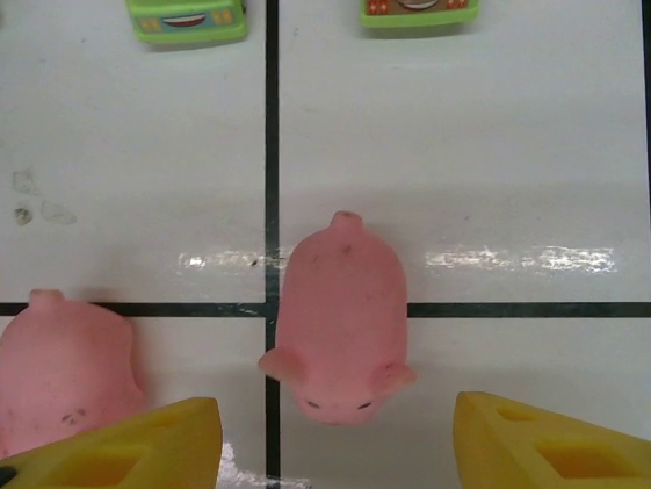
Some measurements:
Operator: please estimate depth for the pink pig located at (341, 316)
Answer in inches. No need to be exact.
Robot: Roughly 4 in from the viewpoint.
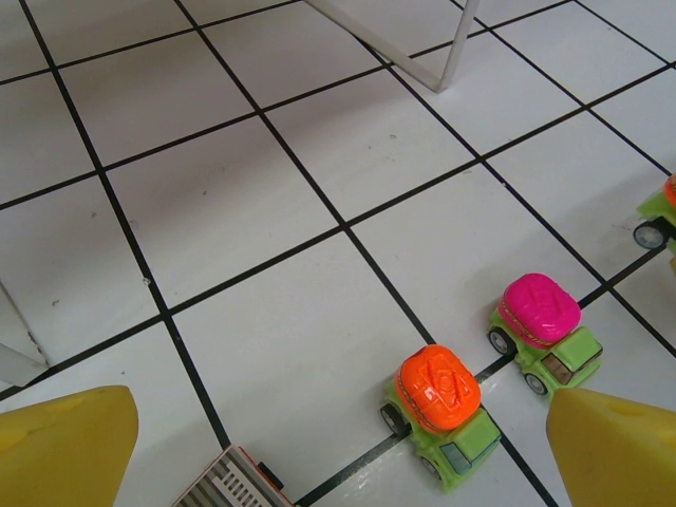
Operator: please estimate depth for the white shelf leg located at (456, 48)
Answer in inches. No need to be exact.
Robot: Roughly 10 in from the viewpoint.
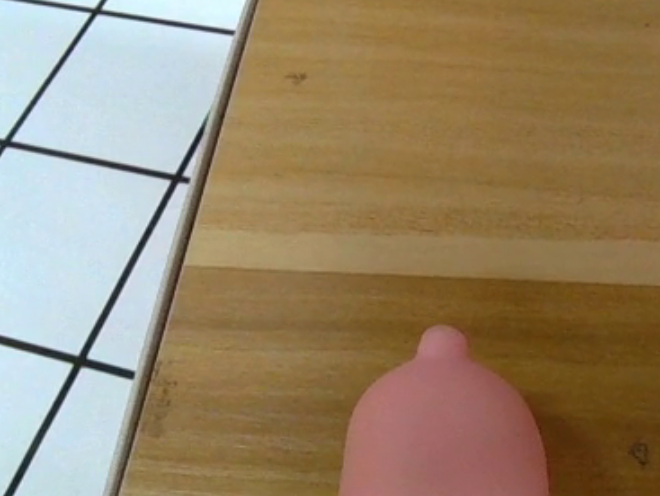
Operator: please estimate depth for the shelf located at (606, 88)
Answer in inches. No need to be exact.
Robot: Roughly 6 in from the viewpoint.
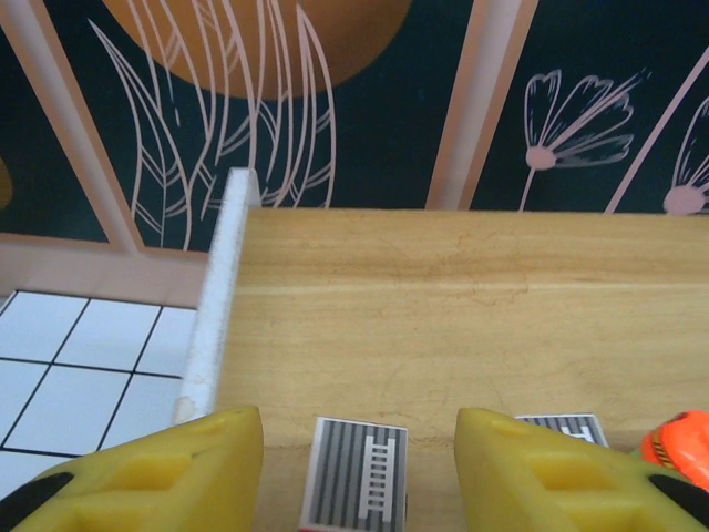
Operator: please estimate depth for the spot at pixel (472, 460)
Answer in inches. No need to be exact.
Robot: Roughly 3 in from the viewpoint.
